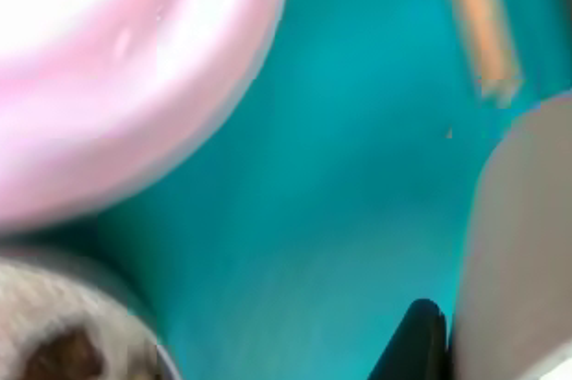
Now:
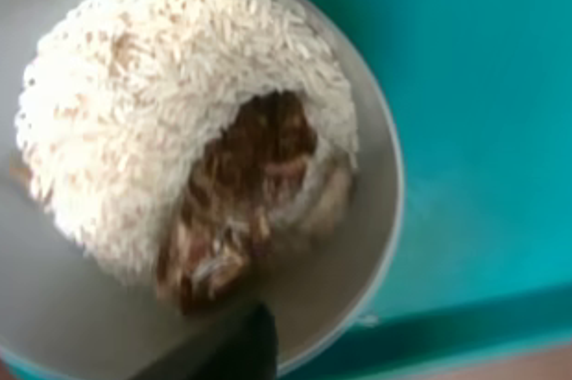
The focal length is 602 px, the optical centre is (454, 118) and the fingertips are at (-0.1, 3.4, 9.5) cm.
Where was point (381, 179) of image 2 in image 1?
out of view
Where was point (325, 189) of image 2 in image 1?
out of view
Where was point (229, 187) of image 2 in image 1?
out of view
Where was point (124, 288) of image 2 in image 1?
out of view
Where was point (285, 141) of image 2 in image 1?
[70, 373]
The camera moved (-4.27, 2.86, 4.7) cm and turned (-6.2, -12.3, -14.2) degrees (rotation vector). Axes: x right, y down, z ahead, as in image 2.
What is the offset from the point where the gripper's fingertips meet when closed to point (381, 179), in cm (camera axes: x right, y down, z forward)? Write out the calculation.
In image 1: out of view, so can't triangulate
Estimated depth ≈ 16.4 cm
Right of the camera = (x - centre x) * depth / focal length = (381 - 454) * 16.4 / 602 = -2.0 cm
Down from the camera = (y - centre y) * depth / focal length = (179 - 118) * 16.4 / 602 = 1.7 cm
Offset = (right, down, depth) - fingertips = (-2.0, 1.7, 16.4) - (-0.1, 3.4, 9.5) = (-1.9, -1.7, 6.9) cm
Between the fingers? no
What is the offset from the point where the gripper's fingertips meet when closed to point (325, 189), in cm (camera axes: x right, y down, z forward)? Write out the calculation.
In image 1: out of view, so can't triangulate
Estimated depth ≈ 17.3 cm
Right of the camera = (x - centre x) * depth / focal length = (325 - 454) * 17.3 / 602 = -3.7 cm
Down from the camera = (y - centre y) * depth / focal length = (189 - 118) * 17.3 / 602 = 2.0 cm
Offset = (right, down, depth) - fingertips = (-3.7, 2.0, 17.3) - (-0.1, 3.4, 9.5) = (-3.6, -1.4, 7.8) cm
Between the fingers? no
